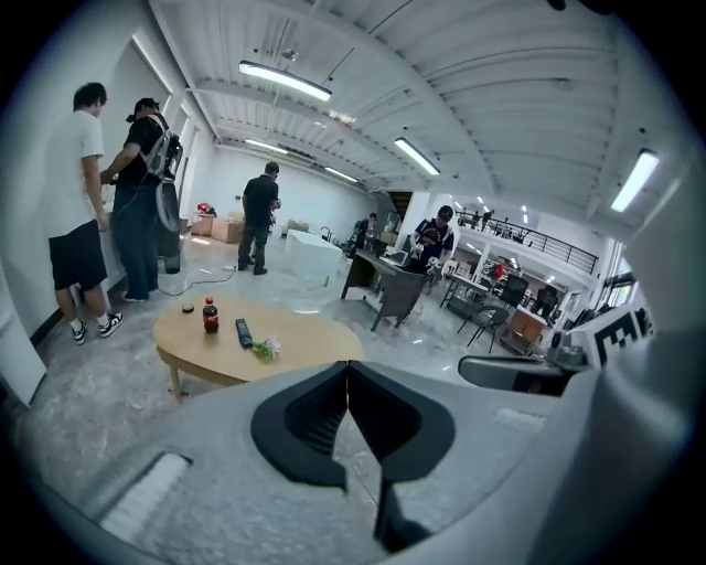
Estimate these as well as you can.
distance camera to the spot at (239, 149): 3.63 meters
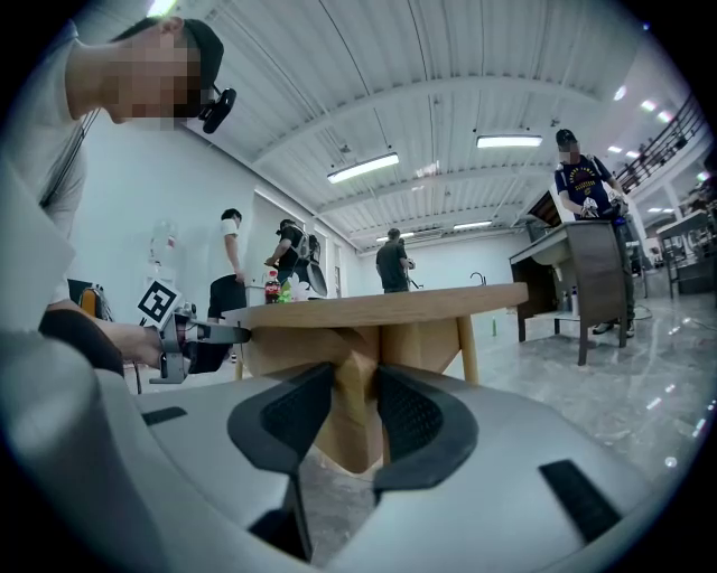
distance camera to the spot at (438, 217): 4.51 meters
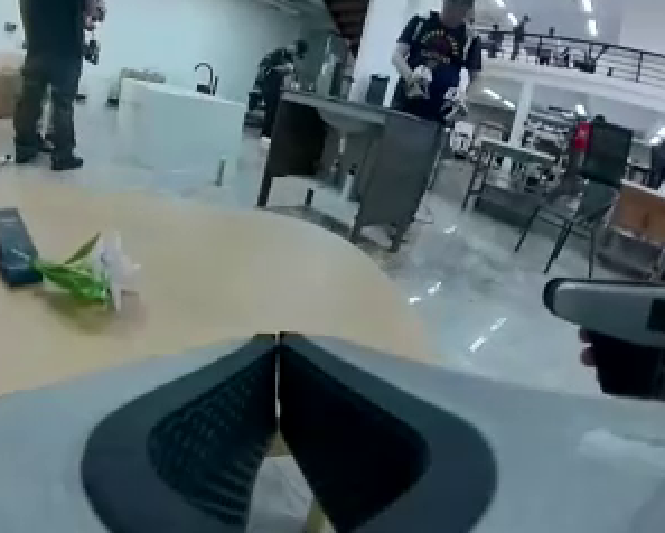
distance camera to the spot at (330, 43): 4.15 meters
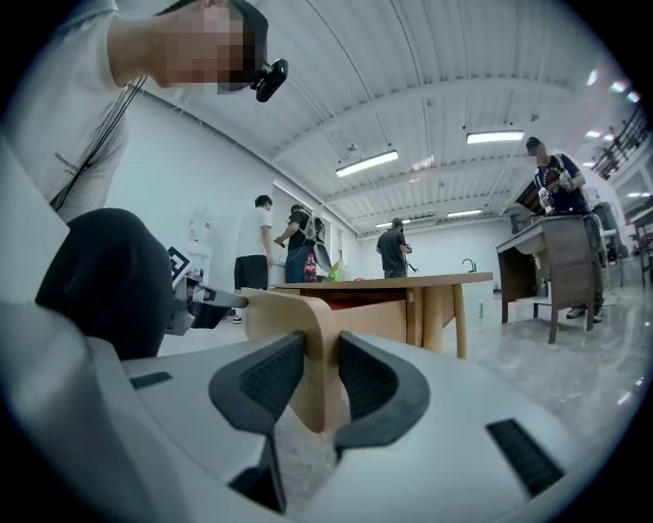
distance camera to the spot at (229, 273): 2.03 meters
